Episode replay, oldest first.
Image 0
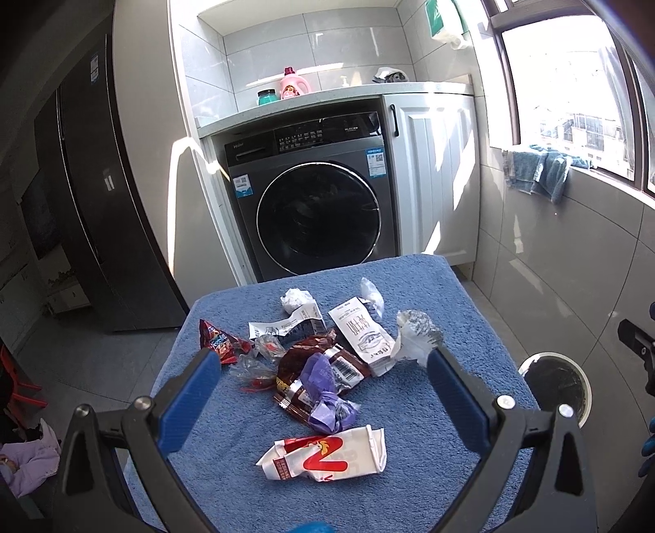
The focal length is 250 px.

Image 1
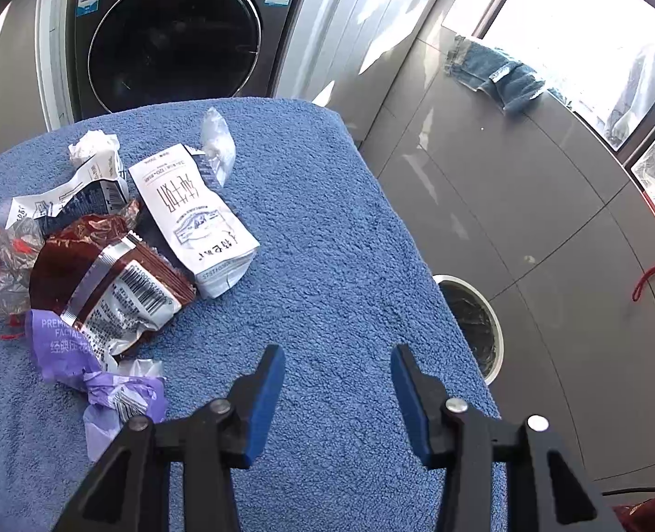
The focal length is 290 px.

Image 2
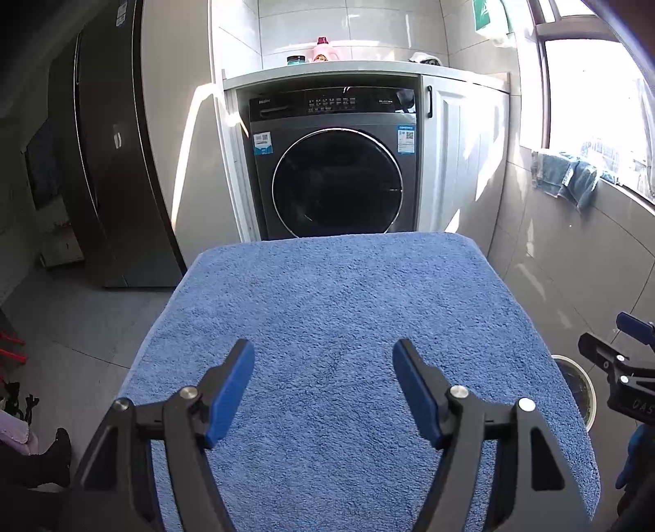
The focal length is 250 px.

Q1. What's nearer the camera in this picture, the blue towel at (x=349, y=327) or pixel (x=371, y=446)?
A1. Pixel (x=371, y=446)

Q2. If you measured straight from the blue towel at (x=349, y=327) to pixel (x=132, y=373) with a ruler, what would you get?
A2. ~317 millimeters

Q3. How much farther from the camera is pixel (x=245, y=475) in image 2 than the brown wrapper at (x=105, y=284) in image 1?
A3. 41 millimeters

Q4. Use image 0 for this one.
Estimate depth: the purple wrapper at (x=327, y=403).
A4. ~253 millimeters

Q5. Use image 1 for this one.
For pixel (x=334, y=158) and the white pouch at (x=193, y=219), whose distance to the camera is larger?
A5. Pixel (x=334, y=158)

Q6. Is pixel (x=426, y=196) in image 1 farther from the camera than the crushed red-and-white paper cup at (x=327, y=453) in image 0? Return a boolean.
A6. True

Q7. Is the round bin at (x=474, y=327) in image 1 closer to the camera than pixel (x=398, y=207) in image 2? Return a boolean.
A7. True

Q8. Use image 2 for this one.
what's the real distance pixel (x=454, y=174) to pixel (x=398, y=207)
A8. ~286 millimeters

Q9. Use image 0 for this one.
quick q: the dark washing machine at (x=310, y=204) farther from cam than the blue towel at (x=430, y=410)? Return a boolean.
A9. True

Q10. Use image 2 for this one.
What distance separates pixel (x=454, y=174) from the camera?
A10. ~847 millimeters

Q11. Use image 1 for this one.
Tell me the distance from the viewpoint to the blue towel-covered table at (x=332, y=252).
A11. ~243 millimeters

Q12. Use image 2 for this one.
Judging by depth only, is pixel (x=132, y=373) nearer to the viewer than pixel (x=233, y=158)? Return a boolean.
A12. True

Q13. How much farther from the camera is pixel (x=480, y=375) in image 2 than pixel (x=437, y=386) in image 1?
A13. 147 millimeters

